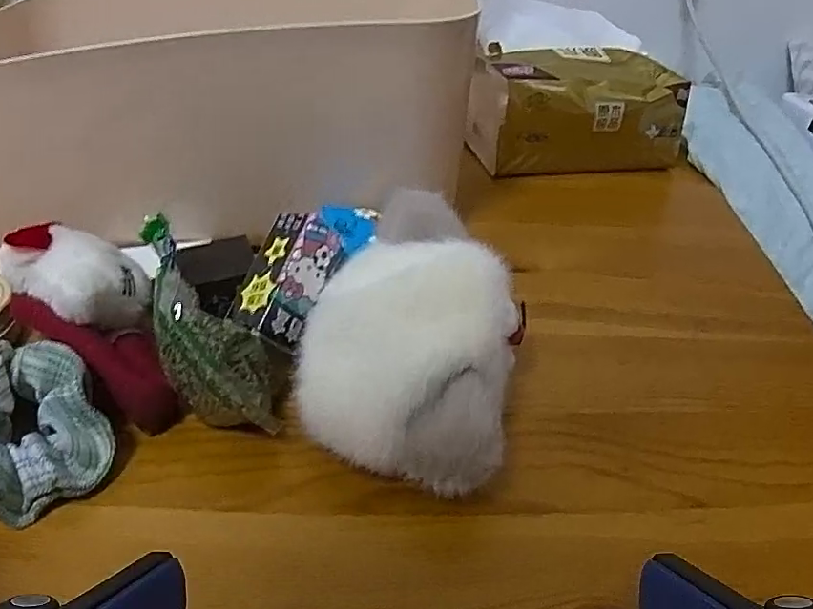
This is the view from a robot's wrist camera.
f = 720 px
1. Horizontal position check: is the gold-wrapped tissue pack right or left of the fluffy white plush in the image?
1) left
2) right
2
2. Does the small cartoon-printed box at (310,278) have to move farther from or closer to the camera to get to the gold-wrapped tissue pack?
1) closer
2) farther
2
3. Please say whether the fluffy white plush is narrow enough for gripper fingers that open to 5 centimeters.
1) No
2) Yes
1
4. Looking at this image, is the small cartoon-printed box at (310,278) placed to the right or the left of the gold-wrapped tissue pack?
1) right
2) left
2
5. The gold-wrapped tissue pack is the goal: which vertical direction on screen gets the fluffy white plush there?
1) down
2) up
2
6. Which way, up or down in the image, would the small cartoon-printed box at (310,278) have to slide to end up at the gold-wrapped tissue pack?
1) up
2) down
1
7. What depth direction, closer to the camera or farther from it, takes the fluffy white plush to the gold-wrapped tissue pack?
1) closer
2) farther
2
